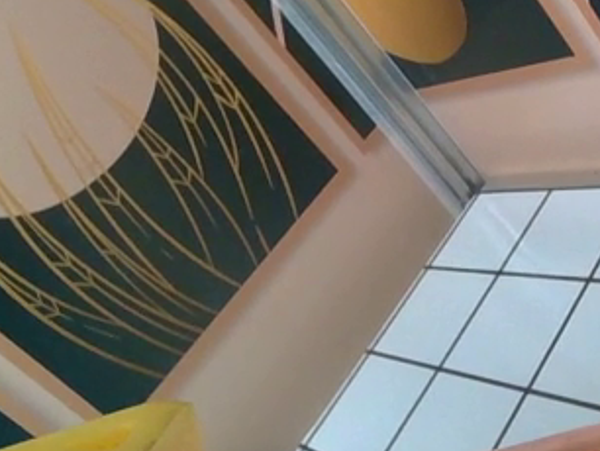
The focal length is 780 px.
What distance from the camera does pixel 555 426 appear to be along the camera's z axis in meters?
0.50

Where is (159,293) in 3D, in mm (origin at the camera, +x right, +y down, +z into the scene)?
(-120, 57, 706)

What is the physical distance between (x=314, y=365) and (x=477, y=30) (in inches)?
14.00

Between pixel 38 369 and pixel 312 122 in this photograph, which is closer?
pixel 38 369

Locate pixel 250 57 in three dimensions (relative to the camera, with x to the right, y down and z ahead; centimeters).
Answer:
(-4.7, -16.1, 74.0)

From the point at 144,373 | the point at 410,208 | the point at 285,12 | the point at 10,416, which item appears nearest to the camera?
the point at 10,416

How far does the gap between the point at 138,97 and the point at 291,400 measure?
0.32 m

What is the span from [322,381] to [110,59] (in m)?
0.35

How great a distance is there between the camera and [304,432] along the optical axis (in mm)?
702

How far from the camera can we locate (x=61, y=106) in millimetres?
665

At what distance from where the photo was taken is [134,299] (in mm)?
696

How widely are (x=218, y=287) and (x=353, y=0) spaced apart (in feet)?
0.98

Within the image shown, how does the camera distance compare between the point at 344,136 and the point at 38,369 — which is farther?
the point at 344,136

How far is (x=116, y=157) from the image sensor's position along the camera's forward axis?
68.6 cm

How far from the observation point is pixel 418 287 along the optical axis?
2.424 ft

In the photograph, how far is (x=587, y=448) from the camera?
3.65 inches

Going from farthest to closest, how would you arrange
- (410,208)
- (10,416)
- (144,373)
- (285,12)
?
1. (410,208)
2. (285,12)
3. (144,373)
4. (10,416)

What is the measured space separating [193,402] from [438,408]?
233mm

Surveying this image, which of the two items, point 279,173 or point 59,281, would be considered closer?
point 59,281

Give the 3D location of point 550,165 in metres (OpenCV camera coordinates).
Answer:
(0.239, -0.057, 0.716)

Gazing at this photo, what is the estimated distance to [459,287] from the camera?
0.69 m

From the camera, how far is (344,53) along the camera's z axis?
30.30 inches

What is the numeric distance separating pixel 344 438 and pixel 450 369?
0.11 meters
